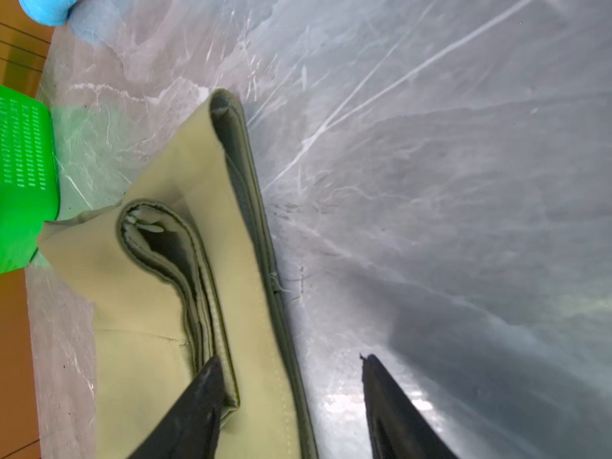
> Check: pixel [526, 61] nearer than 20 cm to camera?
Yes
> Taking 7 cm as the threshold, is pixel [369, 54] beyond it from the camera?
Yes
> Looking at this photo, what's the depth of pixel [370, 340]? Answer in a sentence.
Pixel [370, 340] lies at roughly 11.3 cm from the camera.
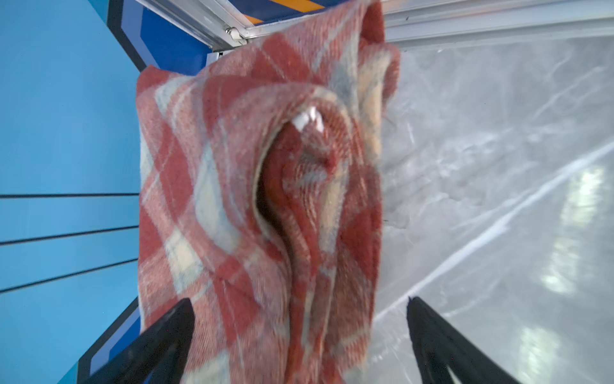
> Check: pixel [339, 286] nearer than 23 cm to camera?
Yes
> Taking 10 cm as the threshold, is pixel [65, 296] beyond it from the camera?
Yes
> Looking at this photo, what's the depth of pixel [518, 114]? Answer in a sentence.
Pixel [518, 114] lies at roughly 11.2 cm from the camera.
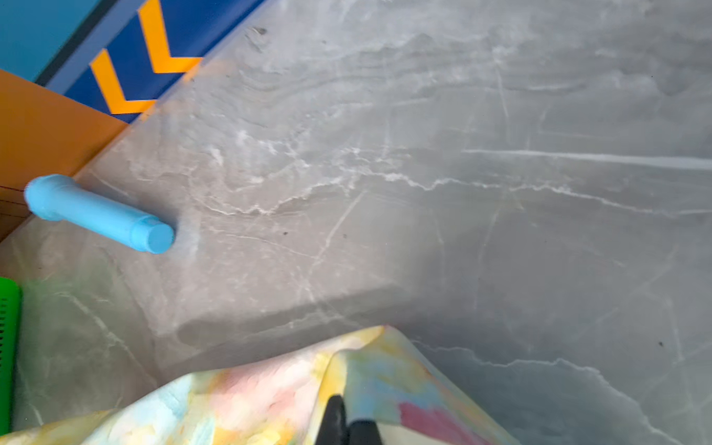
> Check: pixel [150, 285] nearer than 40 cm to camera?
Yes
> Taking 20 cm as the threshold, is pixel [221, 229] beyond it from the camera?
Yes
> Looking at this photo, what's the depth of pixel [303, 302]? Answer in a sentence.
Pixel [303, 302] lies at roughly 23.4 cm from the camera.
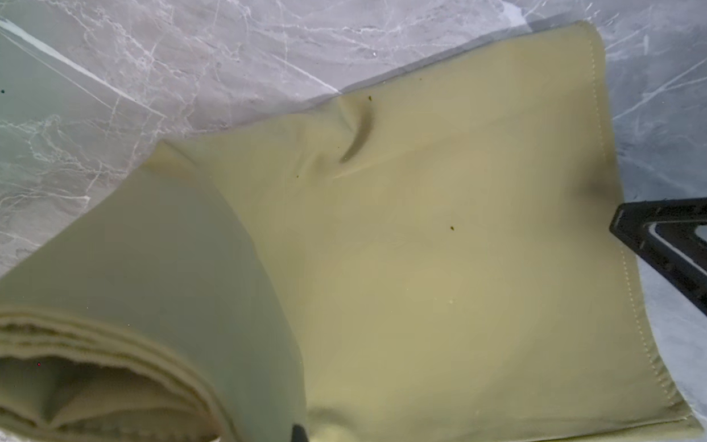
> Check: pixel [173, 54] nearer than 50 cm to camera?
Yes
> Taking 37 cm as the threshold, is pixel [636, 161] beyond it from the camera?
No
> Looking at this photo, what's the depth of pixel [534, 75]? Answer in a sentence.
Pixel [534, 75] lies at roughly 26.2 cm from the camera.
